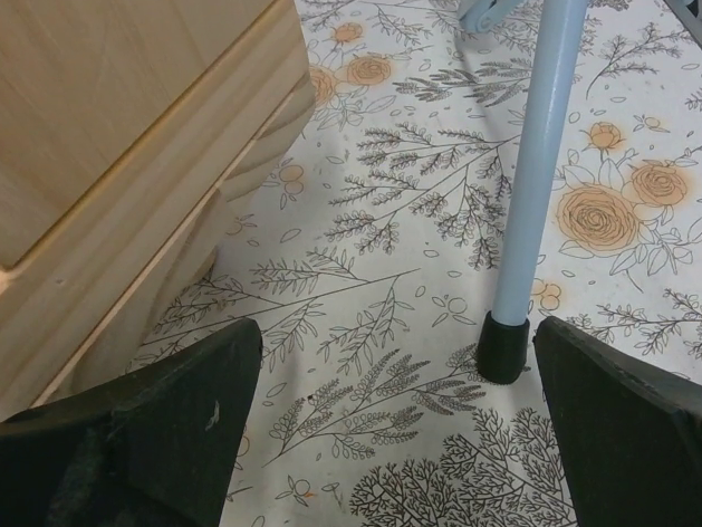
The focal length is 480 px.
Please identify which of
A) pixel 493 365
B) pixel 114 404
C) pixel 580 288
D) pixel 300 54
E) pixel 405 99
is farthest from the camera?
pixel 405 99

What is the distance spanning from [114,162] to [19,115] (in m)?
0.020

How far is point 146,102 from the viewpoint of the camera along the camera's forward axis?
0.338 ft

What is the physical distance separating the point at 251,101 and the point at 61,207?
56mm

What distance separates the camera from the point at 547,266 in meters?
0.215

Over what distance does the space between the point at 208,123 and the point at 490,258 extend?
14.5 centimetres

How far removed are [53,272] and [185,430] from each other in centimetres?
4.0

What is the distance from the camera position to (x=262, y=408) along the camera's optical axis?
0.199m

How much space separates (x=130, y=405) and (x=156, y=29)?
0.072 m

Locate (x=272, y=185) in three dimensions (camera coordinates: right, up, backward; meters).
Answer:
(-0.040, 0.040, -0.257)

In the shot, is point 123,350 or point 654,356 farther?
point 654,356

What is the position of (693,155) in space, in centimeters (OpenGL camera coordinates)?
(18.1, 5.7, -23.7)

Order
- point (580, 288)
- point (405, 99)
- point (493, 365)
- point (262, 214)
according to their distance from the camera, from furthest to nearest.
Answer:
1. point (405, 99)
2. point (262, 214)
3. point (580, 288)
4. point (493, 365)

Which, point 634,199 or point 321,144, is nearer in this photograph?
point 634,199

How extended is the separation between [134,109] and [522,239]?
0.408 ft

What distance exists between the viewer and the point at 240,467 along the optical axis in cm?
18.9

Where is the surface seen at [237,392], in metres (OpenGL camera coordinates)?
(-0.030, -0.035, -0.132)

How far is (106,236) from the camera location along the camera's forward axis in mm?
106

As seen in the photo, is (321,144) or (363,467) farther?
(321,144)

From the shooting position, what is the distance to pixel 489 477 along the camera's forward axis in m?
0.175

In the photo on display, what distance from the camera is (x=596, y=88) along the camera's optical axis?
26.7cm

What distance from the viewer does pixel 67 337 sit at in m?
0.106

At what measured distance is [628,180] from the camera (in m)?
0.234
